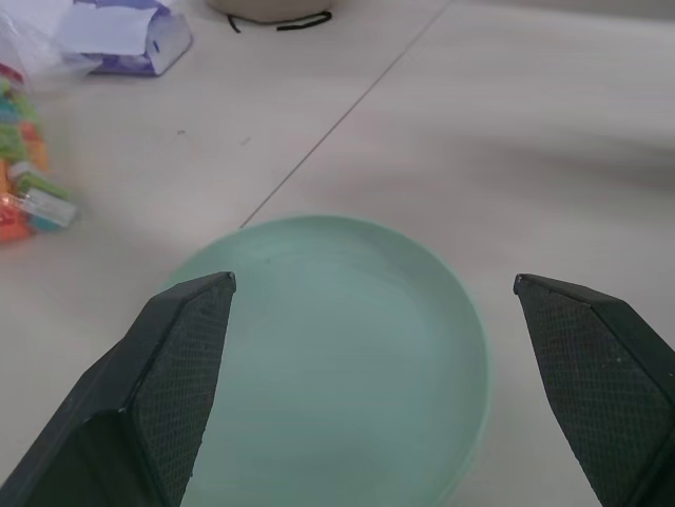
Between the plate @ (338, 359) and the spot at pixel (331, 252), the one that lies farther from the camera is the spot at pixel (331, 252).
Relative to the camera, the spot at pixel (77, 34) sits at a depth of 419 millimeters.
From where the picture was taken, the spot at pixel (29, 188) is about 276 millimeters away.
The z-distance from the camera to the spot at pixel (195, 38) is 500 millimeters.
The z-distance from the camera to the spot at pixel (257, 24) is 516 millimeters.
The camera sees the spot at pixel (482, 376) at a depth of 201 millimeters.
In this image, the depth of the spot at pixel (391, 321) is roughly 234 millimeters.
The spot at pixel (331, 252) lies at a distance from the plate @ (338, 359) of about 72 millimeters.
